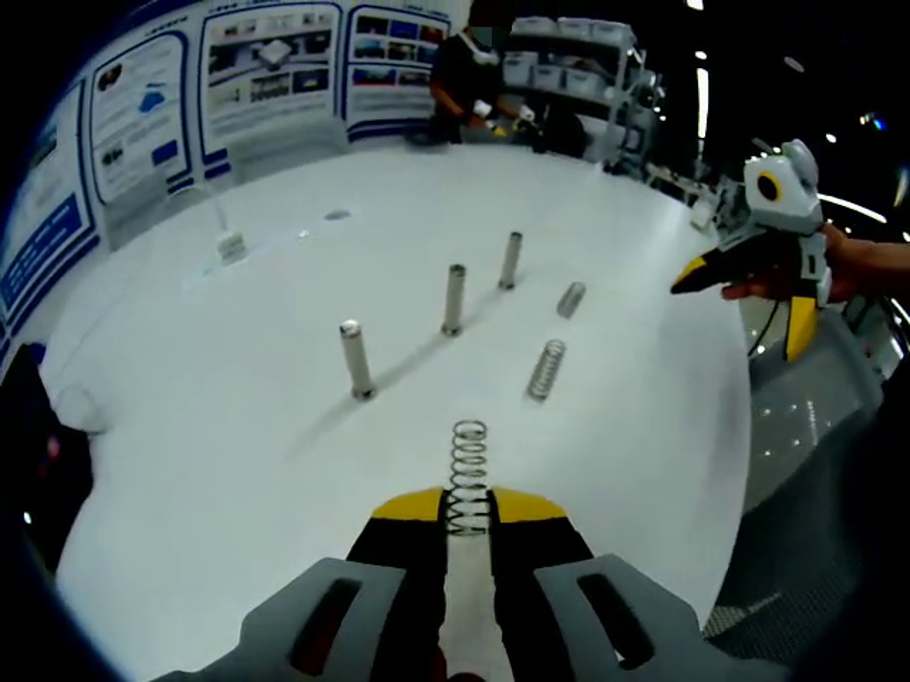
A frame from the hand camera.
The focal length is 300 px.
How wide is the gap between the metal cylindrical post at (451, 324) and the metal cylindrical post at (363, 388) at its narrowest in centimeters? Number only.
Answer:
7.4
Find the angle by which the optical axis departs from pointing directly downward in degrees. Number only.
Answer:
46
